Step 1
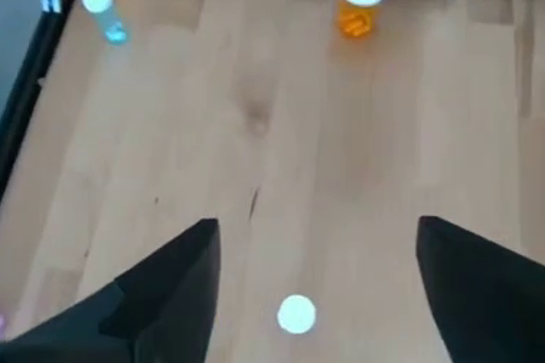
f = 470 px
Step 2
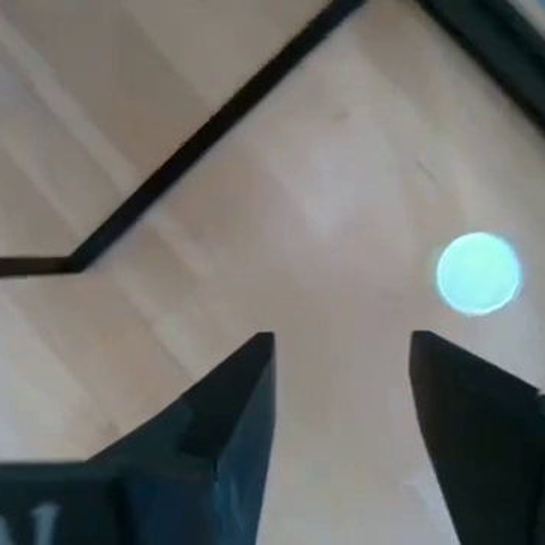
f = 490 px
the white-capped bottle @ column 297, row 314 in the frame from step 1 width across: 29 mm
